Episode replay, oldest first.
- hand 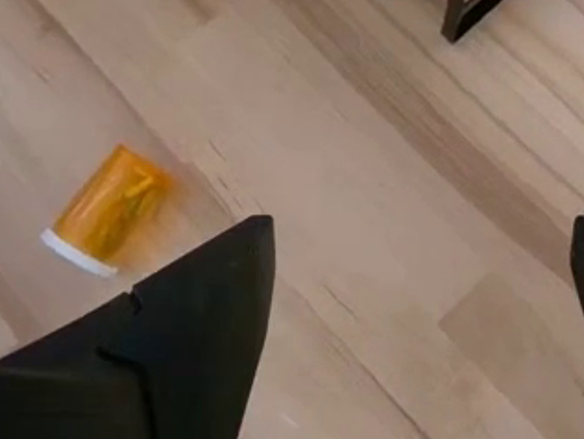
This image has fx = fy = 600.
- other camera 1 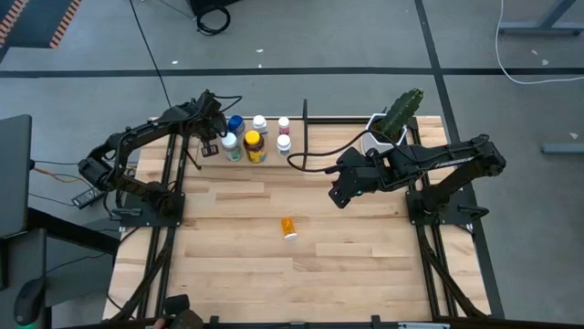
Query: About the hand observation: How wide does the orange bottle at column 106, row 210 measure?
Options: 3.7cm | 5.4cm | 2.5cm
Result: 3.7cm
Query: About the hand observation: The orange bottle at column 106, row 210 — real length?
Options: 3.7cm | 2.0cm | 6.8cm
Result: 6.8cm
